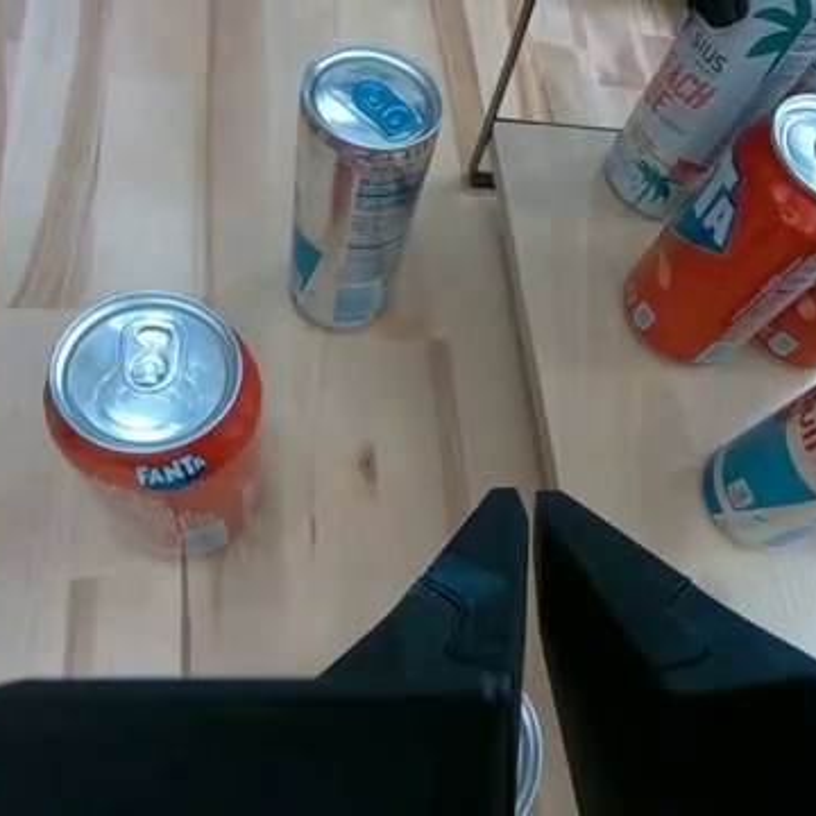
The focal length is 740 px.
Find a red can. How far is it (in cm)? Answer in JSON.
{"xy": [778, 216], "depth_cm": 26.9}
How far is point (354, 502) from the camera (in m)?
0.34
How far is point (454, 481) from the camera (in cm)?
36.0
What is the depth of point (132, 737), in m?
0.04
